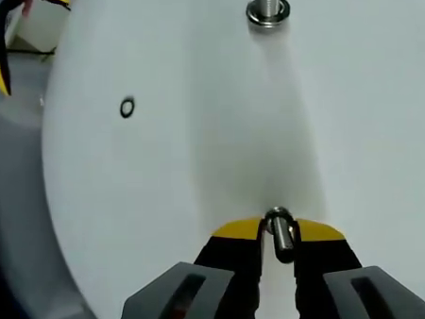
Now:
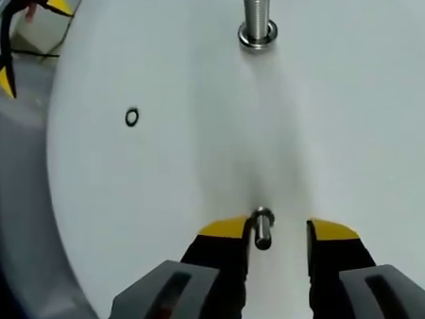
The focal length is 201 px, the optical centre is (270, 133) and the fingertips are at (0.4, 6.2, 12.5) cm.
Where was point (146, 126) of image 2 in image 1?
[143, 118]
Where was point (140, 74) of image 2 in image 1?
[139, 61]
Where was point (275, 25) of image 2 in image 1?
[287, 3]
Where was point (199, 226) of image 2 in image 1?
[210, 227]
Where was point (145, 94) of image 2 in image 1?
[143, 82]
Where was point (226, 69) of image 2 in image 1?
[232, 51]
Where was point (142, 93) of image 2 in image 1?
[140, 81]
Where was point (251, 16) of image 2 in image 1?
out of view
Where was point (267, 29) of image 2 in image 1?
[279, 7]
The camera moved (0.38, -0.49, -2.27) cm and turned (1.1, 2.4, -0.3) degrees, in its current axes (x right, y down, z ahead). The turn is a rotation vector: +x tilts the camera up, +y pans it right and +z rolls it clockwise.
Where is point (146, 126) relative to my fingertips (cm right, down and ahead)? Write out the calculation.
Same point in image 1: (143, 118)
Lens distortion: large, but it has little effect on this depth
Without the rotation = (143, 118) rotated by (-1.1, -2.4, 0.3) degrees = (131, 121)
Parallax in x = 131 - 146 = -15 px
Pixels from centre = 131 - 270 = -139 px
Depth = (focal length * move right - pixels from centre * move ahead) / parallax = (201 * 0.38 - (-139) * (-2.27)) / (-15) = (76.38 - 315.53) / (-15) = -239.15 / (-15) = 15.9 cm
Right of the camera: about -11.4 cm
Down from the camera: about -0.6 cm
From the fingertips = (right, down, depth) - fingertips = (-11.4, -0.6, 15.9) - (0.4, 6.2, 12.5) = (-11.8, -6.8, 3.4) cm
Between the fingers? no
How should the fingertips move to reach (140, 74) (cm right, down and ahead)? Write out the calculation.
Same point in image 1: (139, 61)
Lens distortion: too large to triangulate
Estimated depth: about 17.2 cm
Right of the camera: about -13.7 cm
Down from the camera: about -6.3 cm
From the fingertips = (right, down, depth) - fingertips = (-13.7, -6.3, 17.2) - (0.4, 6.2, 12.5) = (-14.1, -12.5, 4.7) cm
Between the fingers? no
